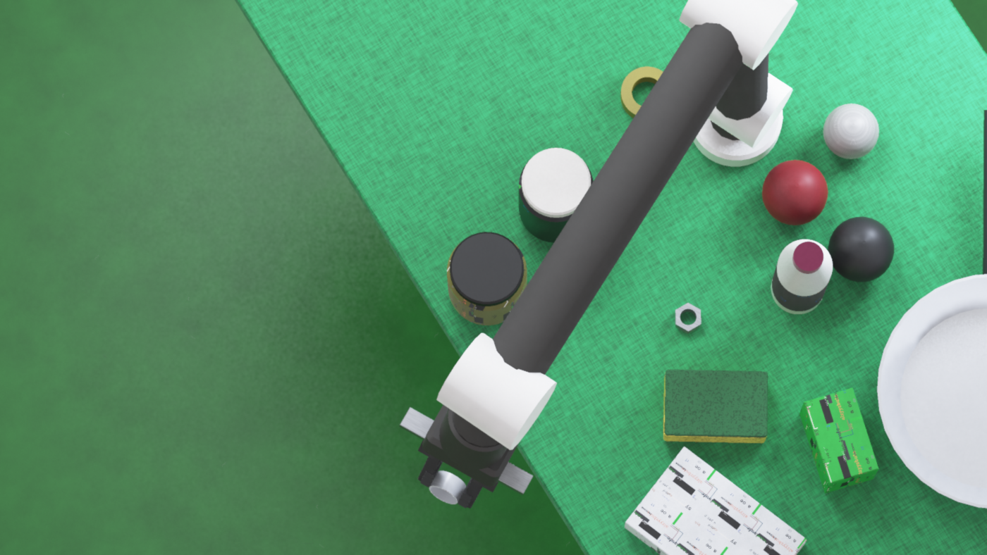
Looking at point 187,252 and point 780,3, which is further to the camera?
point 187,252

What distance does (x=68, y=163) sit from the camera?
492.8 cm

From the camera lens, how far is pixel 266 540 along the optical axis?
4.826m

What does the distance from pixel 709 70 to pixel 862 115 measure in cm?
55.5

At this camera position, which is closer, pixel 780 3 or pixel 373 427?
pixel 780 3

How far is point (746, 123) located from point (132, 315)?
1.219 m

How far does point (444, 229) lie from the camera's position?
4.021 m

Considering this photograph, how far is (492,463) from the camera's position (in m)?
3.564

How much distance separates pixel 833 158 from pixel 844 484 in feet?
1.127

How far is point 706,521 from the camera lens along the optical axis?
391.9 centimetres

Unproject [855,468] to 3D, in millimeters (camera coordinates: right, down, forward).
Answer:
(359, 189, 3899)

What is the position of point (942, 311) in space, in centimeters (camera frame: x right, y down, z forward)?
(45.5, 3.5, 398.3)

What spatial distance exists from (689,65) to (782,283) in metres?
0.493

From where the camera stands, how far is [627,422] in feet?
13.049

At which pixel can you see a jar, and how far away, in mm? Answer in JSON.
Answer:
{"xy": [486, 277], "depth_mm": 3908}

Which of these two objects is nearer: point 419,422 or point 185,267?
point 419,422

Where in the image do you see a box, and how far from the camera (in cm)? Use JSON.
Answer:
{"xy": [707, 515], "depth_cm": 392.1}

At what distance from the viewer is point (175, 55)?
195.11 inches

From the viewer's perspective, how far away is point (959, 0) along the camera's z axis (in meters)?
4.965
